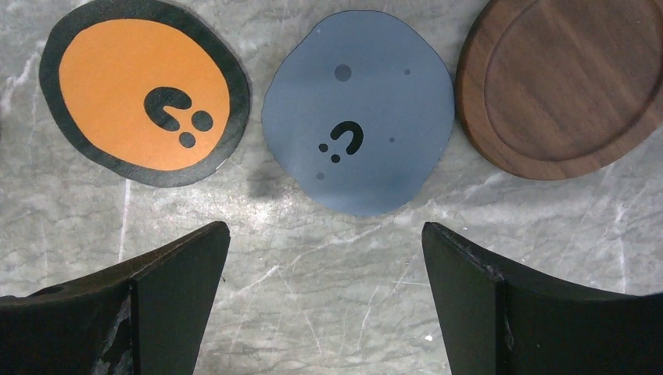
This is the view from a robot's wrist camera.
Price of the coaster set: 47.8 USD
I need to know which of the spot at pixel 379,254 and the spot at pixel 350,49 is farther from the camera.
The spot at pixel 379,254
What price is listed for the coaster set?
The coaster set is listed at 47.8 USD.
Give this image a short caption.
Three coasters on a grey marbled surface
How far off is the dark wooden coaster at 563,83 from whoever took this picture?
13.8 cm
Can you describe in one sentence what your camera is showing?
Three roundish coaster-like pieces, one orange with a dark rim, one blue-grey and one brown wood-look, lie on a grey marbled surface beyond two black gripper fingers.
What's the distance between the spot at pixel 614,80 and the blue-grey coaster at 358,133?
10.7 cm
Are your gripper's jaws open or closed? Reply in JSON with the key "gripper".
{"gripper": "open"}
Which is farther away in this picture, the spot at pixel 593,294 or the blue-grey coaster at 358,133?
The blue-grey coaster at 358,133
